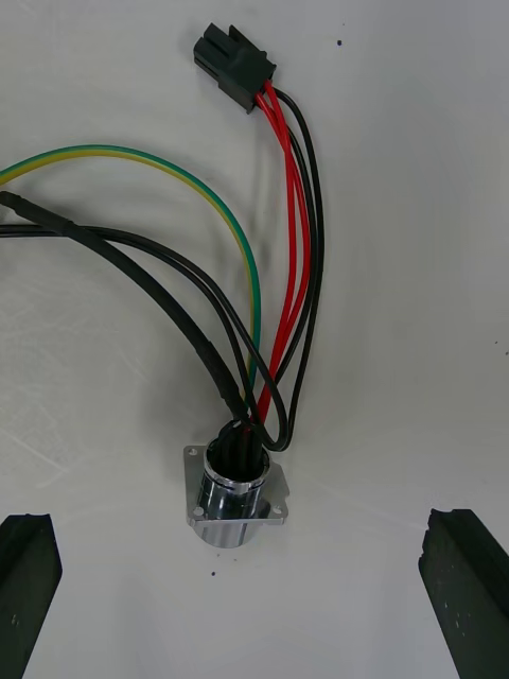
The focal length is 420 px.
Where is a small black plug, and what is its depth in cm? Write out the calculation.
Position in the image: (233, 69)
Edges: (203, 36), (262, 87)
Span in the image = sqrt((262 - 203)^2 + (87 - 36)^2) = 78 px
Real span ≈ 2.4 cm
Depth = focal length * real span / span in the image = 420 * 2.4 / 78 = 12.9 cm
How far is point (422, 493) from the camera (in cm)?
15.3
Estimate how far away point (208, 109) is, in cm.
13.5
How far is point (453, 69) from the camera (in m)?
0.14
